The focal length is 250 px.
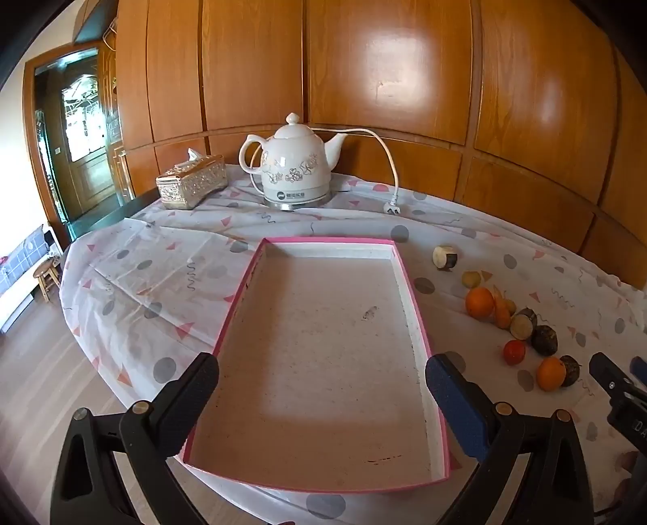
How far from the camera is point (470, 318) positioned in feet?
0.878

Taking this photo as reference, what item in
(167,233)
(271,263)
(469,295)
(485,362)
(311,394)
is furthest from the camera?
(167,233)

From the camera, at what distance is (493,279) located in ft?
1.080

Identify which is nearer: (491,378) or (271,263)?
(491,378)

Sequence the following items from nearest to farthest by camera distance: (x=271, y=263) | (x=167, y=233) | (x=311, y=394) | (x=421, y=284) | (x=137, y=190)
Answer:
1. (x=311, y=394)
2. (x=421, y=284)
3. (x=271, y=263)
4. (x=167, y=233)
5. (x=137, y=190)

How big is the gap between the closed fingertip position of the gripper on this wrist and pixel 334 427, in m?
0.095

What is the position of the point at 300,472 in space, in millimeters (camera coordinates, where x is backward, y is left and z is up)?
(-145, 16, -143)

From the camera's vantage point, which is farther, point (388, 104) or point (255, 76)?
point (255, 76)

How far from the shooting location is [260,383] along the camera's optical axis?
0.672ft

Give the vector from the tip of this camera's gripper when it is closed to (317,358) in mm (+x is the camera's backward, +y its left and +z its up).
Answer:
(-97, 4, -38)

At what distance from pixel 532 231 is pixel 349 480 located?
613 millimetres

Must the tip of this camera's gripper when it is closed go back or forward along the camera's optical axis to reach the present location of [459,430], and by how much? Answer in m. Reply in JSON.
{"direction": "back", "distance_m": 0.062}

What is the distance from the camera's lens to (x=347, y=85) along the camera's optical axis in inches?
16.70

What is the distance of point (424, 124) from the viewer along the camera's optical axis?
0.416 metres

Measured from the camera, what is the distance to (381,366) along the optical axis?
21.9 centimetres

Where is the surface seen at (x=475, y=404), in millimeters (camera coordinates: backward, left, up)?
(-65, -52, -42)

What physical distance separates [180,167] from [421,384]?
659 millimetres

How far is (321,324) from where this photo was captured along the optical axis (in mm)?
259

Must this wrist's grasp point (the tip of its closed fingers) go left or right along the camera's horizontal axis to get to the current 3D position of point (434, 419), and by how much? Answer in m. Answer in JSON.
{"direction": "right", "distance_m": 0.088}

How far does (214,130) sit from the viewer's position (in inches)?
24.93

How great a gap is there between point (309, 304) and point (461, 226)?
14.10 inches

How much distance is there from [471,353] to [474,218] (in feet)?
1.142

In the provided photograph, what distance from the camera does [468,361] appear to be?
0.723ft

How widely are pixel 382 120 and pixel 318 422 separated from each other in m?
0.556

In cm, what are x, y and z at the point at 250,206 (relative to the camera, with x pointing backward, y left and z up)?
(-51.0, 15.6, 16.4)

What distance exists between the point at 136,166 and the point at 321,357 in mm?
1343

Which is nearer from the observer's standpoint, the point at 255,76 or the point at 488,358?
the point at 488,358
